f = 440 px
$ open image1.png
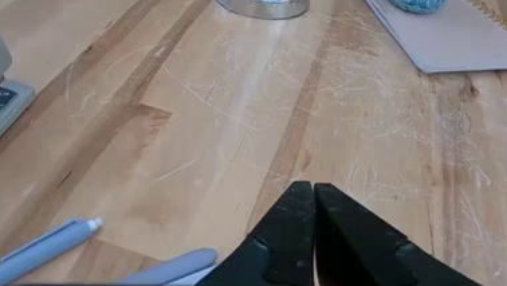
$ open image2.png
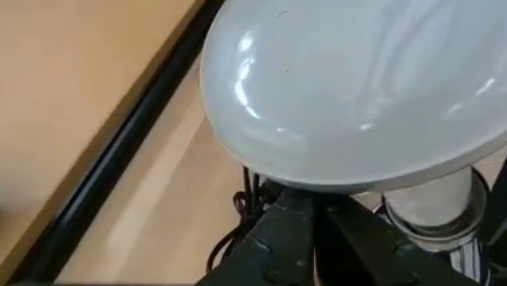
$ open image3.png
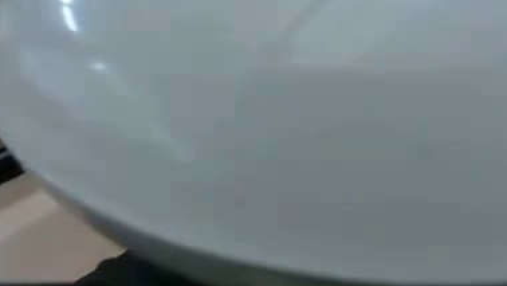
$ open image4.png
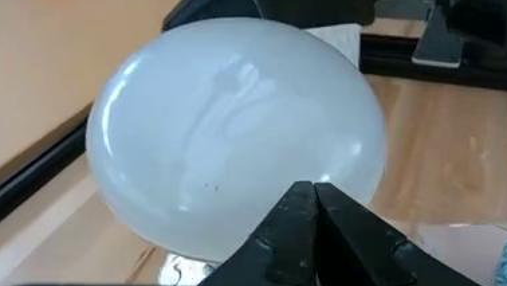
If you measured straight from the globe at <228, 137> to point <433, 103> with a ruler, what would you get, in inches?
14.4 inches
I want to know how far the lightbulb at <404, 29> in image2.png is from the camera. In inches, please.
It's about 3.9 inches away.
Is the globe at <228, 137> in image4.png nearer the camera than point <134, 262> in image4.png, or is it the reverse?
Pretty sure it's the globe at <228, 137> in image4.png.
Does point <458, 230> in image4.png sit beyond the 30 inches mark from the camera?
No
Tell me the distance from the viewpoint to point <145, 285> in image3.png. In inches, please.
2.4 inches or so.
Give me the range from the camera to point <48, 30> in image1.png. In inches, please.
13.3 inches or so.
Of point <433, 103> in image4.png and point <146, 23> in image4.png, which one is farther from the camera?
That would be point <146, 23> in image4.png.
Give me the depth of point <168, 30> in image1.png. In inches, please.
It's 14.2 inches away.
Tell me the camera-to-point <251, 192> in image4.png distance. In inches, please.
Approximately 5.1 inches.
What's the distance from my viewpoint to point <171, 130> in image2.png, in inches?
Estimated at 15.3 inches.
